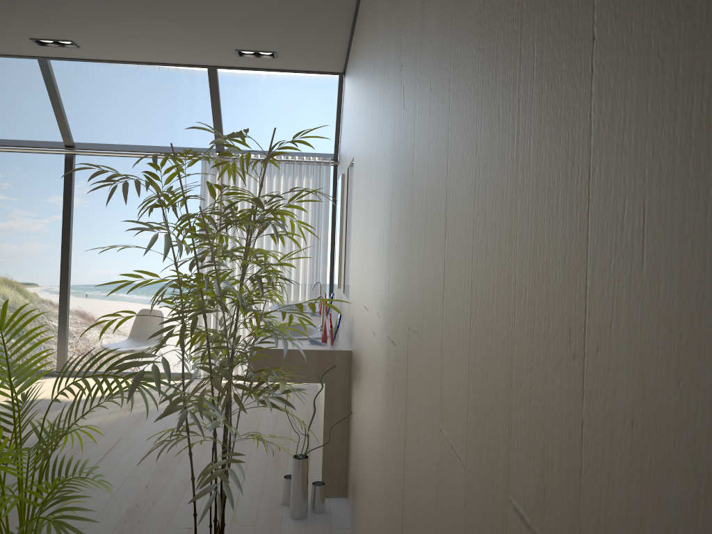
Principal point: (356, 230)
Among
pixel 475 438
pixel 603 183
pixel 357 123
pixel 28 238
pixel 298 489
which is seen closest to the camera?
pixel 603 183

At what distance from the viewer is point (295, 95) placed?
1603 cm

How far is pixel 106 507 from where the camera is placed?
303cm

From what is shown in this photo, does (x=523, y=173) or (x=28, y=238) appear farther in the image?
(x=28, y=238)

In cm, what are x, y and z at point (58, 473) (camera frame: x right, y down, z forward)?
(-105, 85, 216)

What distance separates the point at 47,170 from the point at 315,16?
12.8 m

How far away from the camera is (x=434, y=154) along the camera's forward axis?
3.90 ft

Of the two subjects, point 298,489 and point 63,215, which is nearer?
point 298,489

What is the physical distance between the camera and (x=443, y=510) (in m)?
1.00

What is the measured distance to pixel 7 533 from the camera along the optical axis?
6.62 feet

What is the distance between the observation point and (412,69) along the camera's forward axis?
1.50 meters

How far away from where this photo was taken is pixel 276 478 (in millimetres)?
3460

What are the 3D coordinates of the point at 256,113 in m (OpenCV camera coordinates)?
(-2.60, -3.03, 16.01)

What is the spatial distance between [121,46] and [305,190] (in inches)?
127

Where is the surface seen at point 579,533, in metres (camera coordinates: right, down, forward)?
(0.19, 0.25, 0.51)

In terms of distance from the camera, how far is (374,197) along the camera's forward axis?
2.32 m

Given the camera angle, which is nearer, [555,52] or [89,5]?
[555,52]

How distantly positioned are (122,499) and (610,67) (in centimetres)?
333

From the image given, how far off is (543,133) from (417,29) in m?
0.90

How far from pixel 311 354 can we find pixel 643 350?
2.89m

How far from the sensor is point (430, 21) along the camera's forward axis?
1284mm

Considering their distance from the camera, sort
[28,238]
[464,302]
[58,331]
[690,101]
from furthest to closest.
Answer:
1. [28,238]
2. [58,331]
3. [464,302]
4. [690,101]

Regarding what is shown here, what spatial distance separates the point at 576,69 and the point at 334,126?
15632 millimetres
